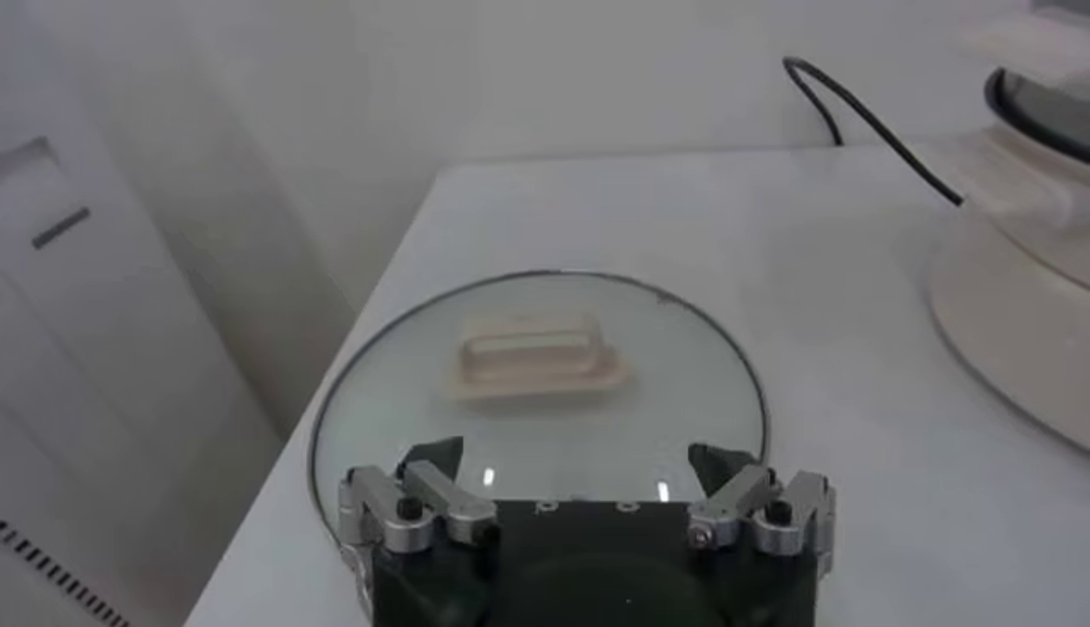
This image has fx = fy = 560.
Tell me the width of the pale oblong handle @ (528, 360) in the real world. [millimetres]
46mm.
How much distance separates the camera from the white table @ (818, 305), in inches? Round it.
16in.
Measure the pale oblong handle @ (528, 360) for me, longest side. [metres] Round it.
0.10m.
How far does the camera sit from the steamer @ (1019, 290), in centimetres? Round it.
30cm.
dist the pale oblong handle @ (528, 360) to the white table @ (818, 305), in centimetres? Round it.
23cm.
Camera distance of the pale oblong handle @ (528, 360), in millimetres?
327mm.
